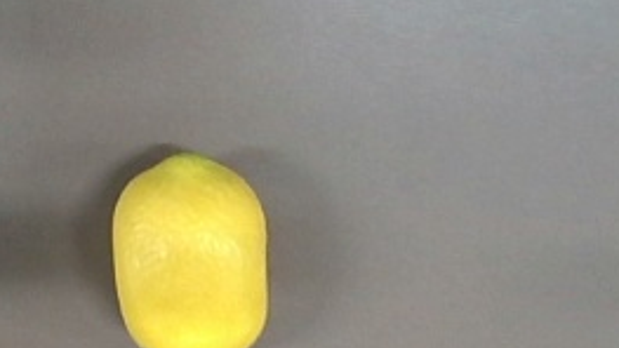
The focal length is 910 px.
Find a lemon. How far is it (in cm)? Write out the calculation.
Position in the image: (187, 224)
Endpoints: (114, 263), (264, 263)
Size in pixels = 264 - 114 = 150 px
Physical size ≈ 5.4 cm
Distance = focal length · physical size / size in pixels = 910 · 5.4 / 150 = 32.8 cm
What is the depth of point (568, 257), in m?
0.371
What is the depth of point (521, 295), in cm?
37.6
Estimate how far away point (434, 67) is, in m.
0.353
